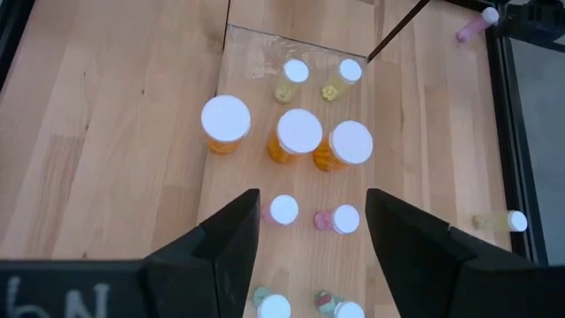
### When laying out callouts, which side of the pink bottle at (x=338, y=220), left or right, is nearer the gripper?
left

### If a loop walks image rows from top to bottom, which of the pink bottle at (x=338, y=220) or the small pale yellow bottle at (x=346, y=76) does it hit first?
the small pale yellow bottle

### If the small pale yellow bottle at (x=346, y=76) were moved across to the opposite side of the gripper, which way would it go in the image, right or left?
left

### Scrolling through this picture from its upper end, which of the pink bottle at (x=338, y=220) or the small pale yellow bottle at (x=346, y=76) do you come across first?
the small pale yellow bottle

